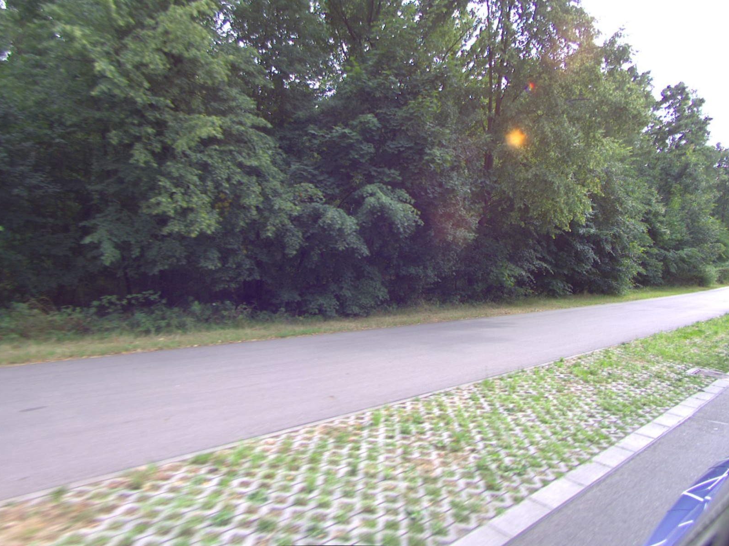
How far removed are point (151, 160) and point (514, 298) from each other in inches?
558

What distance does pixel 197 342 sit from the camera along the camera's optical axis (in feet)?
24.2

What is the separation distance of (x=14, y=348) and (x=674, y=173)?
49.3m

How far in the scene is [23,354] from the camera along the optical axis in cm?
584

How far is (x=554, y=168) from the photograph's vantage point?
55.1ft

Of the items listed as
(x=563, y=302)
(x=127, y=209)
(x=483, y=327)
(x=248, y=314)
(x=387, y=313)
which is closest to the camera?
(x=127, y=209)

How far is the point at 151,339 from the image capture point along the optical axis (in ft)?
24.3

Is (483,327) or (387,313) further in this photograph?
(387,313)

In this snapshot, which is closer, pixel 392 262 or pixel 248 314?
pixel 248 314

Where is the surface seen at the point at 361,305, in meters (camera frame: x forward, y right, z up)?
(12.21, -0.09, -0.83)

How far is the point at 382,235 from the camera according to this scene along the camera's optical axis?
463 inches

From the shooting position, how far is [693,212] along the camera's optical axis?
38297 millimetres

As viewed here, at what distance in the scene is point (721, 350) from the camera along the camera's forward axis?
8918 mm

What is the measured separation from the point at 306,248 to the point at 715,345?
29.7 feet

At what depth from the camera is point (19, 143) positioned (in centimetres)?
1033

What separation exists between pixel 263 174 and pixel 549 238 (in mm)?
16571

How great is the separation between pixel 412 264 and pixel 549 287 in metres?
10.4

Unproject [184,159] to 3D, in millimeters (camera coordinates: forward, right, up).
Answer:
(8911, -3649, 2210)

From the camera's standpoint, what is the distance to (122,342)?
6.92 metres

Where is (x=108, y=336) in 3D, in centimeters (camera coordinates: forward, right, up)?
(746, -437, -105)

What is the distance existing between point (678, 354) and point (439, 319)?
4.82 m

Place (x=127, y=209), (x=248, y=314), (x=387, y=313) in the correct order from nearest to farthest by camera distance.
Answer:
(x=127, y=209)
(x=248, y=314)
(x=387, y=313)

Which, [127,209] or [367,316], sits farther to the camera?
[367,316]
